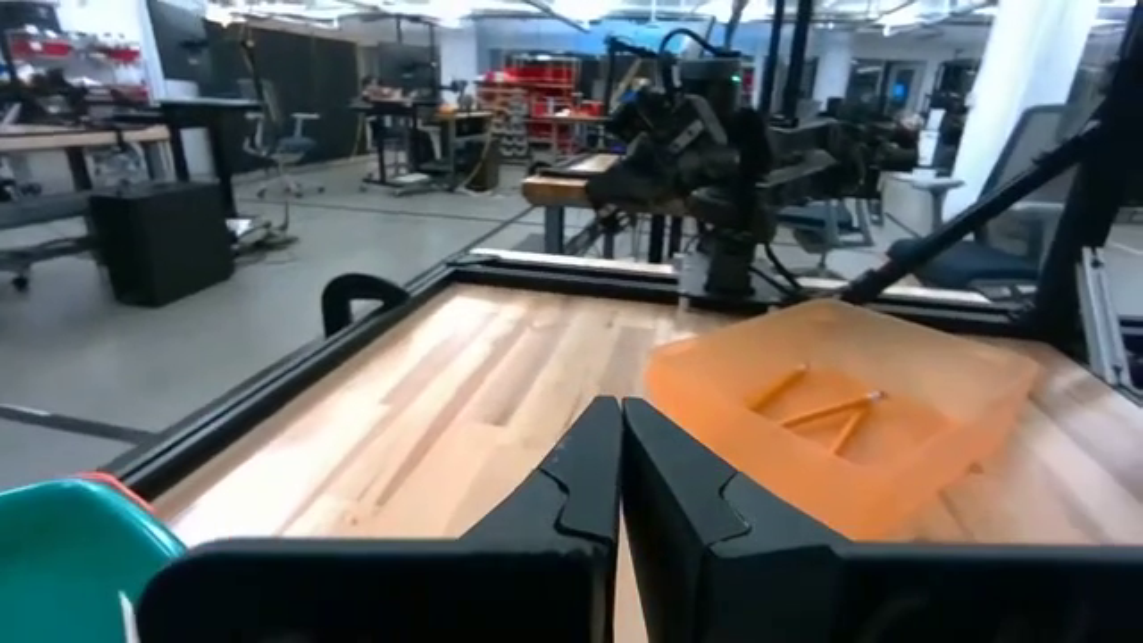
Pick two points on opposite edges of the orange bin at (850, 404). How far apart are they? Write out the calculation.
Physical size ≈ 24.9 cm
Edge pixels: (651, 362), (980, 459)
Apparent size = √((980 - 651)² + (459 - 362)²) = 343 px
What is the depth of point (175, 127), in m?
3.612
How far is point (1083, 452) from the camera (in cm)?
44.9
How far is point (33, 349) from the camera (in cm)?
261.1
